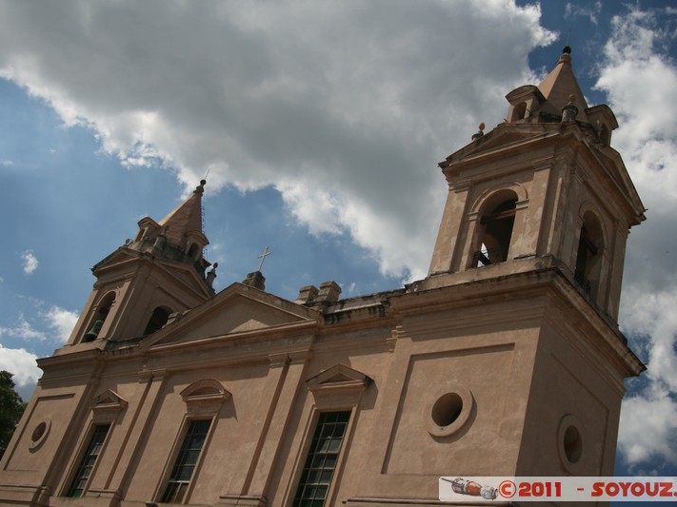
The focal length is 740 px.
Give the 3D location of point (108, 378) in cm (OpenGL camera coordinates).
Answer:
(-680, -368, -2206)

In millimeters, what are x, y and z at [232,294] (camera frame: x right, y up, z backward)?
(-2809, -1089, -19825)

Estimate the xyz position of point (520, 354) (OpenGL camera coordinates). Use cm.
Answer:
(314, -174, -1278)

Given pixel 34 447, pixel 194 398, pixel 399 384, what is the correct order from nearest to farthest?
pixel 399 384 < pixel 194 398 < pixel 34 447

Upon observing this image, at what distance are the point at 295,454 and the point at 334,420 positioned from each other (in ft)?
3.47

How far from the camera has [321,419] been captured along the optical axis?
15.8 metres

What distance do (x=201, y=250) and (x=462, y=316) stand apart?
14.2 metres

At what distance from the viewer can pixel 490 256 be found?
17.4 meters

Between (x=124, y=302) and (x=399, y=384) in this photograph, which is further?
(x=124, y=302)

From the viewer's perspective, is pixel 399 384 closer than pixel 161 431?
Yes

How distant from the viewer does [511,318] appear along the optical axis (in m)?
13.3

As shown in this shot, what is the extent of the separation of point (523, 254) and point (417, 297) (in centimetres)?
220

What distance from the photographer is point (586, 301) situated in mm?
13801

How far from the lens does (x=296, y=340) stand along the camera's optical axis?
1742 cm

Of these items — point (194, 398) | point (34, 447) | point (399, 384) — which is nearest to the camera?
point (399, 384)

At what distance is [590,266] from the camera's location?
53.2ft

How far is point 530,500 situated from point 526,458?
25.2 inches

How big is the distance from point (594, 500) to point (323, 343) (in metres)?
6.54

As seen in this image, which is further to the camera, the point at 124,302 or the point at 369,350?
the point at 124,302

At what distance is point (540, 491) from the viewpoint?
39.5ft

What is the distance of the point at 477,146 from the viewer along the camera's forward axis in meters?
16.7

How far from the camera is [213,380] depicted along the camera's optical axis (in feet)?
60.7

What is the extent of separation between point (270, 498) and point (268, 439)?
1.30 m
